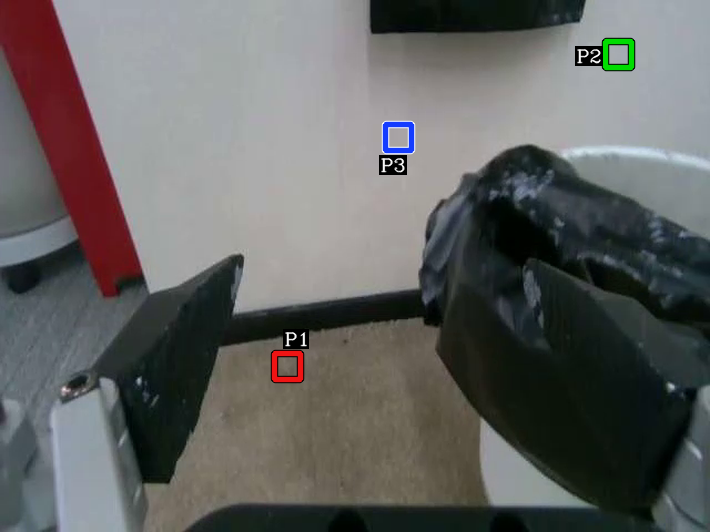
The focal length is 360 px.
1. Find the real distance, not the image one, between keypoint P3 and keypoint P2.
The distance is about 34.3 cm.
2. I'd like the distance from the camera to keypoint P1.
Roughly 65.7 cm from the viewpoint.
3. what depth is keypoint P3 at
Maybe 56.1 cm.
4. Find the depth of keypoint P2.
Its depth is about 54.0 cm.
